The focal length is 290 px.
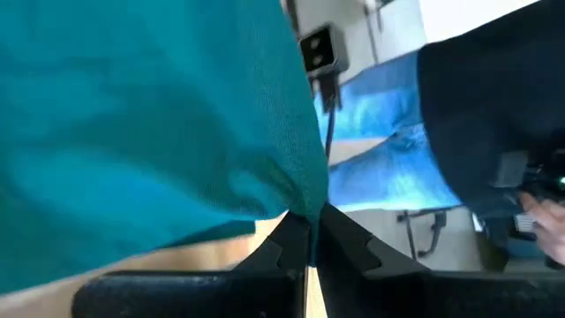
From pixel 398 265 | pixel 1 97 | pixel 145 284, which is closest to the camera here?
pixel 145 284

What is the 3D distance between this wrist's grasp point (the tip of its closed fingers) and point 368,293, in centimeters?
5.8

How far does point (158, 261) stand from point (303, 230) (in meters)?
0.150

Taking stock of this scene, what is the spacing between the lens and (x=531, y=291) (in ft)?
0.114

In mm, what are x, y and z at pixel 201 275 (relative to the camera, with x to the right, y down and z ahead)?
(-10, 14, 34)

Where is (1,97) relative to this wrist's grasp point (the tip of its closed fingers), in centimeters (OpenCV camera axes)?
(-15.5, -5.2, 3.6)

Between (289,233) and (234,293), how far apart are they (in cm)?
4.1

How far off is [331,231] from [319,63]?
0.832 feet

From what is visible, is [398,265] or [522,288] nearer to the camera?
[522,288]

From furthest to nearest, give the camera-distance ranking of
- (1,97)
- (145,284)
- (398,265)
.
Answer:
(1,97), (398,265), (145,284)

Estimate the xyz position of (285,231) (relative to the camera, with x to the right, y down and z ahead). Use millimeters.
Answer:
(0, 18, 76)

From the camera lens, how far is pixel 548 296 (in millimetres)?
35

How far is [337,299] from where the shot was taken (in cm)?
7.1

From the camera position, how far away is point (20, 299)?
5.51 inches

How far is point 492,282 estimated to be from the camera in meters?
0.034

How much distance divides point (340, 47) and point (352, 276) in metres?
0.273

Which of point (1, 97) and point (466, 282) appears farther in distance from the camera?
point (1, 97)

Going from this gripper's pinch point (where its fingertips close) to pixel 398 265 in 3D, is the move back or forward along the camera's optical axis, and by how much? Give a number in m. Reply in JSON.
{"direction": "back", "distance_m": 0.051}

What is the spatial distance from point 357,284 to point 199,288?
36 mm

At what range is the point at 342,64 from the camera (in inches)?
11.51

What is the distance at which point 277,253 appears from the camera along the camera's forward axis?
0.064 m

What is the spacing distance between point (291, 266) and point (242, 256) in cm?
18.6

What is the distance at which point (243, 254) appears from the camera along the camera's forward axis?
0.233 meters

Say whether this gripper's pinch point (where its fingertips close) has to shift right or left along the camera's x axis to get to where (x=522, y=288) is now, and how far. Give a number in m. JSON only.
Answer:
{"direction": "right", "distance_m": 0.019}

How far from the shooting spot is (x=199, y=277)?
1.33 inches

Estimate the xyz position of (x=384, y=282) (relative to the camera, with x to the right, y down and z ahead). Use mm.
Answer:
(16, 20, 47)

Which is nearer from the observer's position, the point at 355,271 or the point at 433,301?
the point at 433,301
